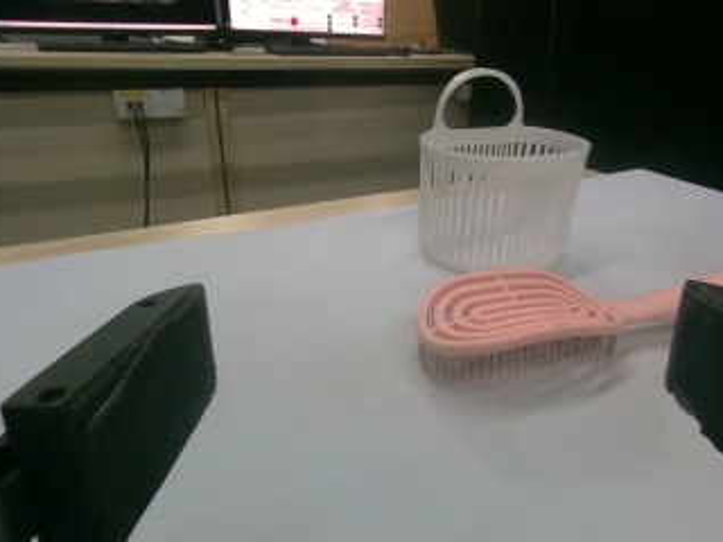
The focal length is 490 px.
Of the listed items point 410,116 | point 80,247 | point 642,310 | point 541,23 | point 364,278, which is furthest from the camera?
point 410,116

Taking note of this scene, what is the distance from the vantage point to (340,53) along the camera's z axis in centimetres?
158.5

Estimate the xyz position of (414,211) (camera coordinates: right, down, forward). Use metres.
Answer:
(0.054, -0.060, 0.492)

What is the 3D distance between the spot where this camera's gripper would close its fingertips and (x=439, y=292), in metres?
0.18

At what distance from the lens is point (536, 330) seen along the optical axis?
239 mm

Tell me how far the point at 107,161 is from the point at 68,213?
17.3 centimetres

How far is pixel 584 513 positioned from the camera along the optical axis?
193 mm

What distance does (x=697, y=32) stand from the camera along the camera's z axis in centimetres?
117.9

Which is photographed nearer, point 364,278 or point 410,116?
point 364,278

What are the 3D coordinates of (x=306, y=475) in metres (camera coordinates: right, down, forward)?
(-0.023, 0.087, 0.210)

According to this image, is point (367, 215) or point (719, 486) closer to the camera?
point (719, 486)

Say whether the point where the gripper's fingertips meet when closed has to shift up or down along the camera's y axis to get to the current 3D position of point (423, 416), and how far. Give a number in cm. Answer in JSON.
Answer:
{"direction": "down", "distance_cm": 6.5}

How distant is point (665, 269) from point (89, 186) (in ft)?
4.53

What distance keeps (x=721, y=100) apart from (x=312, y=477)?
140.3 cm

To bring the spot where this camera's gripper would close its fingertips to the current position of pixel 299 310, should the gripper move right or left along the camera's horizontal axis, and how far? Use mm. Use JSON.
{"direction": "left", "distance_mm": 57}

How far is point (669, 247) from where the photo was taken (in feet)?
1.41

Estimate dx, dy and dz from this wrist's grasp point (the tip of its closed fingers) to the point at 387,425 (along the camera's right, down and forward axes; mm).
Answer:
(-4, 67, 123)

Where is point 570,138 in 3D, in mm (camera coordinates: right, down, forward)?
(173, -109, 395)

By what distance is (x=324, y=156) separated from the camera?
166.8 cm

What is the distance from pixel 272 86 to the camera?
4.711 ft

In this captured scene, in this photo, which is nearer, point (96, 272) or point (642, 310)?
point (642, 310)

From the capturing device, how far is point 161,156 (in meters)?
1.40

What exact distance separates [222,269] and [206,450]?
0.17 meters

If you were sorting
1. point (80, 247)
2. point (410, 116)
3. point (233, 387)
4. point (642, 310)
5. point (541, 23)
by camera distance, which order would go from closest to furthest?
point (233, 387), point (642, 310), point (80, 247), point (541, 23), point (410, 116)

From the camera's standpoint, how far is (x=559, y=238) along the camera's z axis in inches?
14.69

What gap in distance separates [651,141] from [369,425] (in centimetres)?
144.9

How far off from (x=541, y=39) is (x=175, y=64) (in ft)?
3.42
